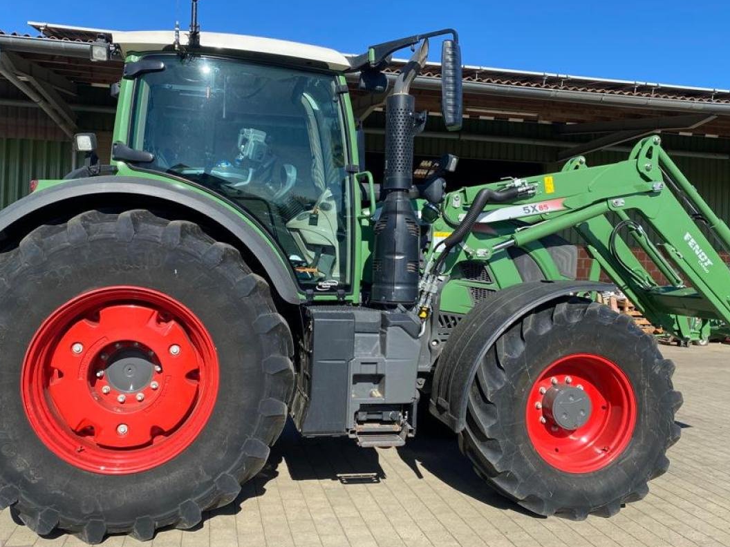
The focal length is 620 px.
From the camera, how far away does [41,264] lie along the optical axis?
9.07 ft

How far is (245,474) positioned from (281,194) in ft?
4.99

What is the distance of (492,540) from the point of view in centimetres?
310

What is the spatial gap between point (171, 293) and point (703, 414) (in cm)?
551

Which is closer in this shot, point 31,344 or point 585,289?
point 31,344

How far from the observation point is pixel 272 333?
2.95 m

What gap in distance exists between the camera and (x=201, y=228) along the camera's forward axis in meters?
3.16

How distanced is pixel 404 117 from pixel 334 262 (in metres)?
0.91

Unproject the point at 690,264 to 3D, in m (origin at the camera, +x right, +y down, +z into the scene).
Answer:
(2.10, -0.06, 4.05)

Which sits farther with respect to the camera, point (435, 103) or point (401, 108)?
point (435, 103)

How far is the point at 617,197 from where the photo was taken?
13.0ft

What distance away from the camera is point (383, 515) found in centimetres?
334

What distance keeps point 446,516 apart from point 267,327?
1451 mm

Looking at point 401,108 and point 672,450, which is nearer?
point 401,108

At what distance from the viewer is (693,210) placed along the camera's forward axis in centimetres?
420

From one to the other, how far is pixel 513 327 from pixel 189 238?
1776mm

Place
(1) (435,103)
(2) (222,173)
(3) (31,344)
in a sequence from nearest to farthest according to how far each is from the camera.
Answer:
(3) (31,344) < (2) (222,173) < (1) (435,103)

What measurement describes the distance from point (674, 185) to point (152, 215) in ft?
10.8

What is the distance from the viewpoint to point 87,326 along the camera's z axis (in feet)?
9.58

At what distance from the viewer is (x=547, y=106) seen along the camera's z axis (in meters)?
10.4

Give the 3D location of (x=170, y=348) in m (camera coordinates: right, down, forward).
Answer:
(-0.95, 0.37, 2.99)

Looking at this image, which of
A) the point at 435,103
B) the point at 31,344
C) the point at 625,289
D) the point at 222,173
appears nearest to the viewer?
the point at 31,344

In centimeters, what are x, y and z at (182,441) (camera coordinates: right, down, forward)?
(-88, 81, 295)
